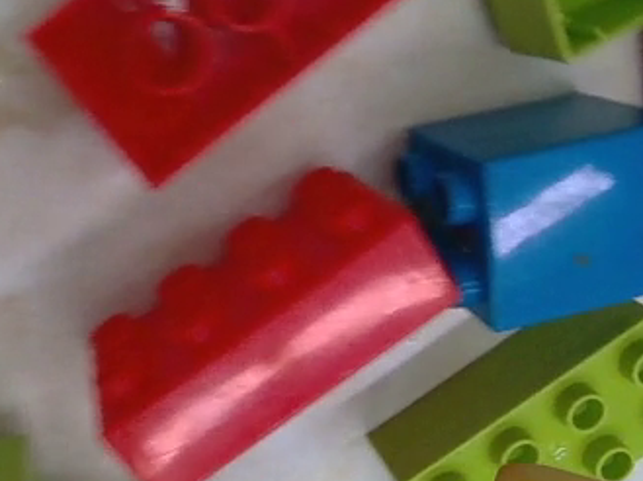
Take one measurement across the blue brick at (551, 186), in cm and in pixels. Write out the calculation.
True size ≈ 4.1 cm
Edge pixels: (534, 101), (578, 312)
Size in the image = sqrt((578 - 534)^2 + (312 - 101)^2) = 216 px
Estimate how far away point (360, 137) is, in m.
0.153
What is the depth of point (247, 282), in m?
0.132
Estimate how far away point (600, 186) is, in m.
0.129
